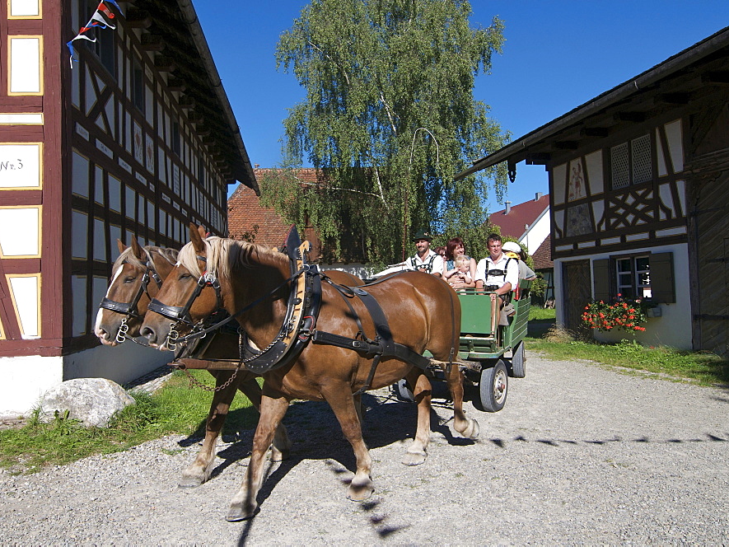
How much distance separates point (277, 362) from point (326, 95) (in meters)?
17.7

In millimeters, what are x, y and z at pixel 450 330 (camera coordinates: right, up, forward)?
(737, -489, 4722)

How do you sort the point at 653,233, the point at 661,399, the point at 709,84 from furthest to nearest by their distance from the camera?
the point at 653,233 → the point at 709,84 → the point at 661,399

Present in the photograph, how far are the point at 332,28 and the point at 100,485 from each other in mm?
17918

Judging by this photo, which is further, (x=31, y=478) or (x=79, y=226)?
(x=79, y=226)

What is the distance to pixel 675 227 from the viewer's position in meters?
10.6

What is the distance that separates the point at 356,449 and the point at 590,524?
142 centimetres

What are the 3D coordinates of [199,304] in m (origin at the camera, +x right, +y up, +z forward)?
(-0.93, -0.17, 3.06)

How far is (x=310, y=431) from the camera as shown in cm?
524

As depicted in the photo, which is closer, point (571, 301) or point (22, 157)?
point (22, 157)

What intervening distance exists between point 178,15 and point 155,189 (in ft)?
9.56

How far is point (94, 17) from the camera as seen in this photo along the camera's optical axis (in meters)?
6.26

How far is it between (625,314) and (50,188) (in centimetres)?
1037

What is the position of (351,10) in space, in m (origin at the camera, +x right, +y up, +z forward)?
(-0.47, 9.17, 19.14)

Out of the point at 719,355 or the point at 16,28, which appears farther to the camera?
the point at 719,355

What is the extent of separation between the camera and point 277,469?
4125mm

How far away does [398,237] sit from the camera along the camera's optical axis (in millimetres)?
19393

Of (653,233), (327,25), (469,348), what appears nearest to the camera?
(469,348)

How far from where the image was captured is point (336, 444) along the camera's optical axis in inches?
189

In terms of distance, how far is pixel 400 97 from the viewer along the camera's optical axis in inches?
726

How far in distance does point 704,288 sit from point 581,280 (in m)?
3.50

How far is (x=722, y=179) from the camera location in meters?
9.62

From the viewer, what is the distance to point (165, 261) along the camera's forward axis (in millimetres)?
3648
